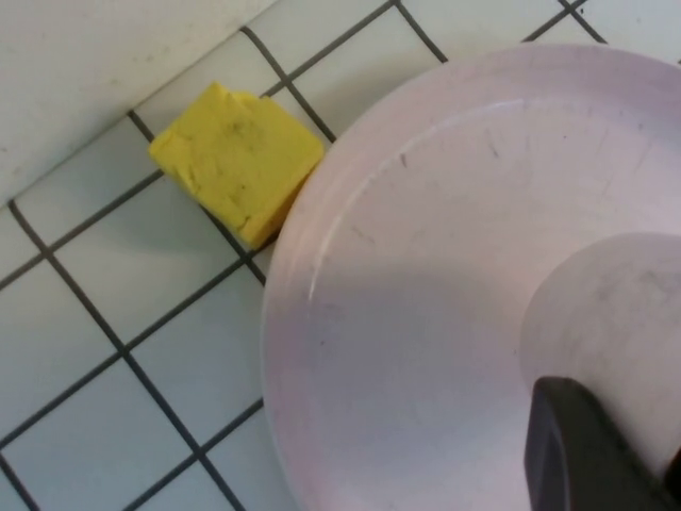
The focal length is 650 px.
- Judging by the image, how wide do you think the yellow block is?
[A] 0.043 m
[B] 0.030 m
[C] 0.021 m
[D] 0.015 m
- [A]
